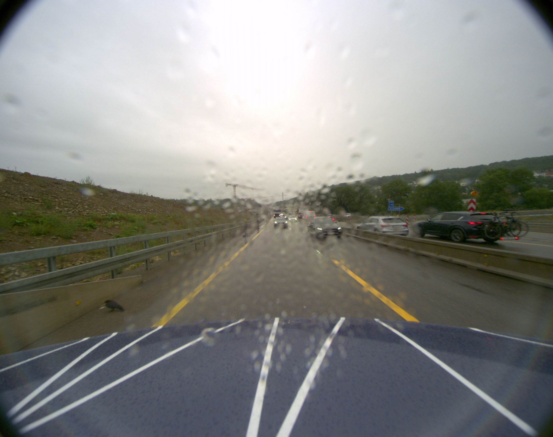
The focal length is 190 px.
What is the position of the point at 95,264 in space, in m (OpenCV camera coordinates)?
(-7.07, 1.69, 7.55)

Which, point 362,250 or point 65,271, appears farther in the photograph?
point 362,250

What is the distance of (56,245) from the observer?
25.4ft

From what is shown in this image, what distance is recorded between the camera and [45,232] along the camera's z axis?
7798 mm

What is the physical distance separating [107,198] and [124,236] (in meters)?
6.80

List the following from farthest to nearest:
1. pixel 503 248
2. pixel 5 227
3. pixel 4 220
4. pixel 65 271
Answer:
pixel 503 248 → pixel 4 220 → pixel 5 227 → pixel 65 271

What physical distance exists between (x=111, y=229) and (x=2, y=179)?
5376mm

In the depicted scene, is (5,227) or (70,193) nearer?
(5,227)

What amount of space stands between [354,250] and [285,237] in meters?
7.00

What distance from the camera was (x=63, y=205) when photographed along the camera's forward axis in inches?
426

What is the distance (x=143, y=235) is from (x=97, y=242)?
234 centimetres

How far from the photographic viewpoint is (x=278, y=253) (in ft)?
29.0

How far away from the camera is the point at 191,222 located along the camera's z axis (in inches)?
806

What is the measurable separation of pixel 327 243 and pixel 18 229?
1378 centimetres

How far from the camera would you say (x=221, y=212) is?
44985mm

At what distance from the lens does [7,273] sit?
2.96 metres

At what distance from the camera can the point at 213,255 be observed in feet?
29.3

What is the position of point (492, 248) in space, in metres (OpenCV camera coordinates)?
(9.79, 1.28, 8.83)

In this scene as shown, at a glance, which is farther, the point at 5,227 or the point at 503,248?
the point at 503,248

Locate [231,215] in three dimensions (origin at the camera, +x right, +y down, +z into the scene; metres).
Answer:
(-11.91, -1.33, 50.07)

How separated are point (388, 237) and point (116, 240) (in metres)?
13.8

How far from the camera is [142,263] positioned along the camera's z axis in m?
5.58

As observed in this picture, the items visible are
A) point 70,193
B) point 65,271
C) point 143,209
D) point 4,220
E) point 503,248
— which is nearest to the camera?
point 65,271
